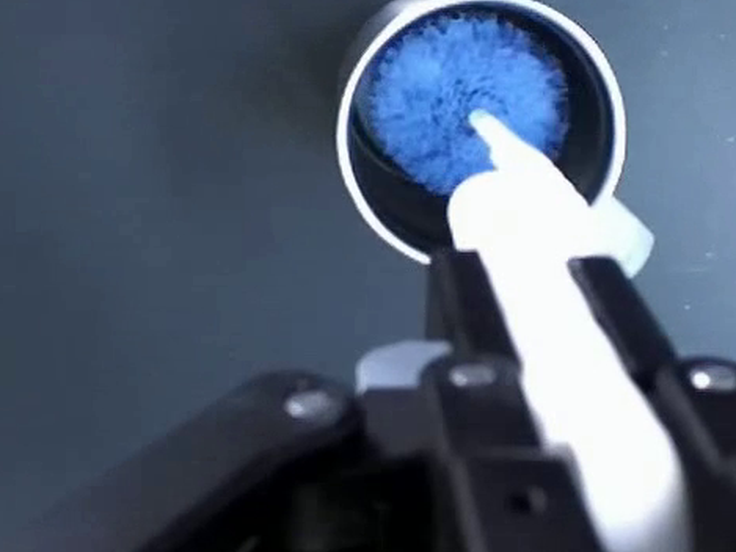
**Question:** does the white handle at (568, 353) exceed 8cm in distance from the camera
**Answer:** yes

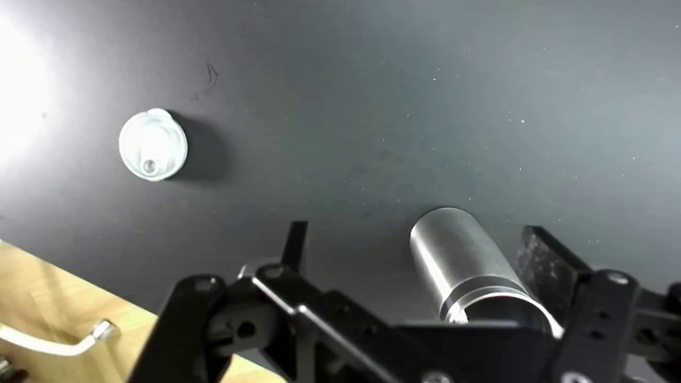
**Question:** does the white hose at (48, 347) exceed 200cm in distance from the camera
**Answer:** no

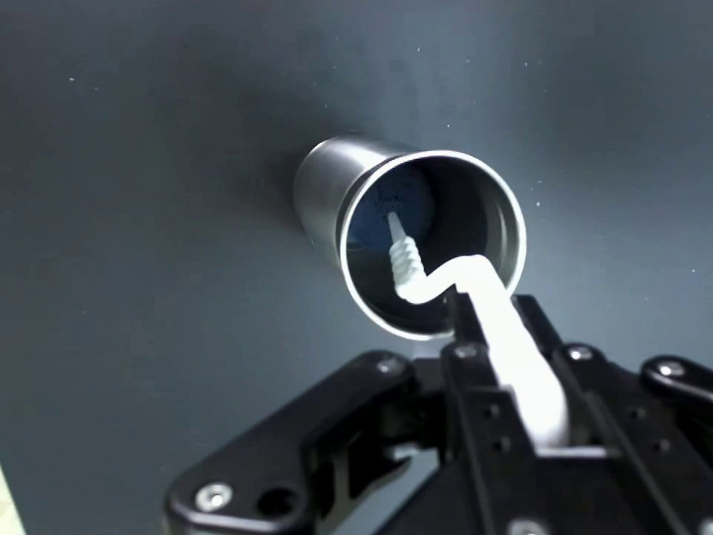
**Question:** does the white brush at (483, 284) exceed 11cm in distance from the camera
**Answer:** yes

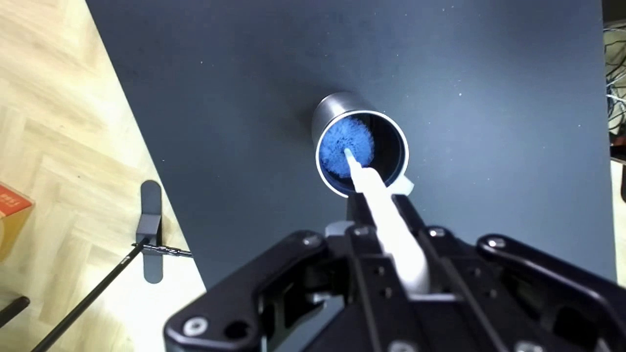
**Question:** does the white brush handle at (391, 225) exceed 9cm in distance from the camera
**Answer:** yes

